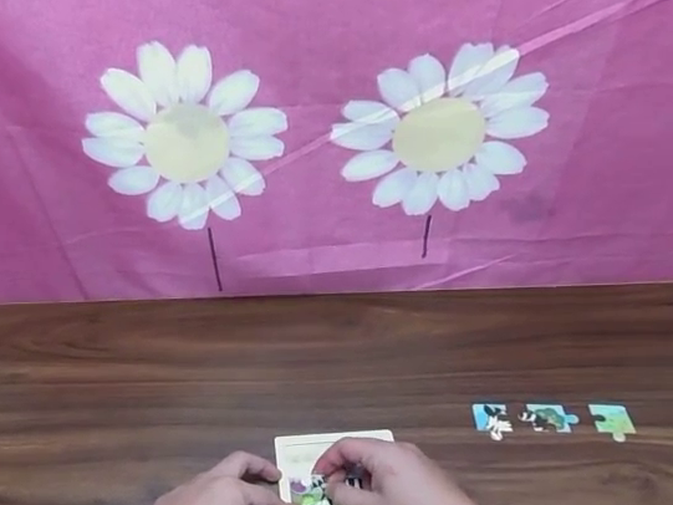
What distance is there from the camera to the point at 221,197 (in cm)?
56.1

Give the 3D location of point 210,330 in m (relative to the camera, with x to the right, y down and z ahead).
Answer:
(-0.143, 0.099, 0.636)

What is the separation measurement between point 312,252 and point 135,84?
26.0 centimetres

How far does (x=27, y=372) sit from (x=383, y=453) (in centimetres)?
39.0

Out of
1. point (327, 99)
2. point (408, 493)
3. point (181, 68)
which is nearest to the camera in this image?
point (408, 493)

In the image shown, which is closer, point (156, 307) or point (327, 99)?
point (327, 99)

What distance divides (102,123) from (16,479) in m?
0.37

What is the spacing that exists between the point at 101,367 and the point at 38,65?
33.7cm

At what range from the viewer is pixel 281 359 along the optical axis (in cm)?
61.0

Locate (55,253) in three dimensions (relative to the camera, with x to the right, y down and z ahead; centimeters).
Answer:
(-30.8, -0.1, 59.1)

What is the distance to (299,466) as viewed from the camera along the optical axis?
0.51 m

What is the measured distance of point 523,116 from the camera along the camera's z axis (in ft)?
1.83

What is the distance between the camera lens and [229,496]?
0.40 meters

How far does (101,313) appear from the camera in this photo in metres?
0.65

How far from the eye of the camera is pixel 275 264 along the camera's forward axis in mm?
621

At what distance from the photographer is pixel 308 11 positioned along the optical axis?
45.7cm

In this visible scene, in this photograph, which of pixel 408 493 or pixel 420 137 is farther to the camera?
pixel 420 137

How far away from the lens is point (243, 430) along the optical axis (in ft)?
1.75

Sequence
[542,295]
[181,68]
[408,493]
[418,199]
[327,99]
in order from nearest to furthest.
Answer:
[408,493] < [181,68] < [327,99] < [418,199] < [542,295]

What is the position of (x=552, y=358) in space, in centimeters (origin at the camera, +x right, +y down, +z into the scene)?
(21.4, 12.1, 62.5)

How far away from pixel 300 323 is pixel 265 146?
229 mm

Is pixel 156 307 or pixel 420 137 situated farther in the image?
pixel 156 307

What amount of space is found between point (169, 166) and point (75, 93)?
0.11 m
